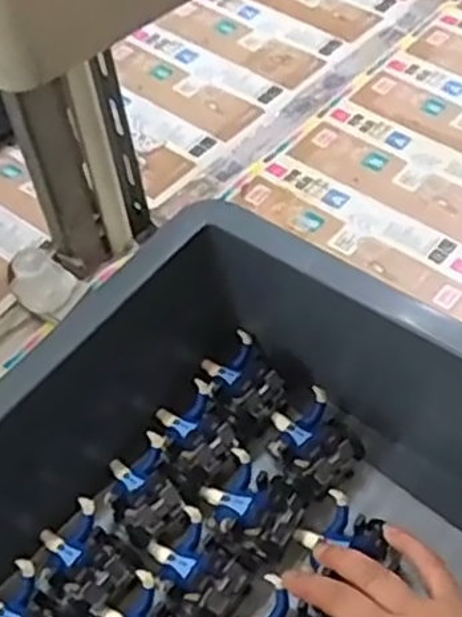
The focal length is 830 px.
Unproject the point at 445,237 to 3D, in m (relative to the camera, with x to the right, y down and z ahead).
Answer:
(0.175, -0.056, 0.675)

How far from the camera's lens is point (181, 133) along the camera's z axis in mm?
784

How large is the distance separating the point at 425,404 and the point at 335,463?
0.064 m

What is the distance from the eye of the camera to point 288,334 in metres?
0.532

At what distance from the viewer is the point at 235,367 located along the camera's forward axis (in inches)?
22.11

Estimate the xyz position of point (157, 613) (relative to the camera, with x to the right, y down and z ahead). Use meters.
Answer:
(-0.042, 0.171, 0.452)

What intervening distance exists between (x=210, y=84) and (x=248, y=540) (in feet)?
1.639

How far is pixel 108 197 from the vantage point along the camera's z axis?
64.4cm

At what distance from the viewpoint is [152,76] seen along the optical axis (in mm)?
834

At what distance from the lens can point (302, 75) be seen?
82.9 centimetres

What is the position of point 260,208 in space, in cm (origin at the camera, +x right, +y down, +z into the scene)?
(2.6, -8.2, 71.3)

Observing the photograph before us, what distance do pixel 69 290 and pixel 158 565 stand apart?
22.8 cm

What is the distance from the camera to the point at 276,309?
1.710 ft

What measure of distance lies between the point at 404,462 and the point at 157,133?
0.407 metres

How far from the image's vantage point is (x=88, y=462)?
53.5 centimetres

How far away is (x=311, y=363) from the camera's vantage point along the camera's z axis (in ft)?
1.758
